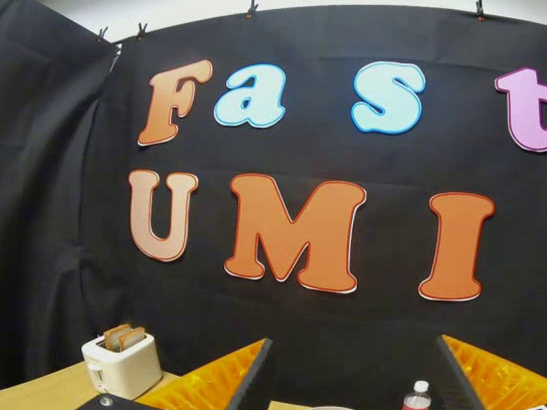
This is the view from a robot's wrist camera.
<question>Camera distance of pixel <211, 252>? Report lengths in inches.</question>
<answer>About 34.4 inches.</answer>
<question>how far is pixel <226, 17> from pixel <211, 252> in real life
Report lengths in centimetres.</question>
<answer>roughly 88.9 centimetres</answer>
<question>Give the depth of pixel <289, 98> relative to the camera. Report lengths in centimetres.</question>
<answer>It's 83.6 centimetres away.</answer>
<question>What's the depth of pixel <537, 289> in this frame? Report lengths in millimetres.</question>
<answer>Depth: 563 millimetres.</answer>
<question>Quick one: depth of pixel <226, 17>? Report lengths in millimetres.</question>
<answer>Close to 971 millimetres.</answer>
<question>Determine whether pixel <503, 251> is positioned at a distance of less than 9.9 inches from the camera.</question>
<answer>no</answer>
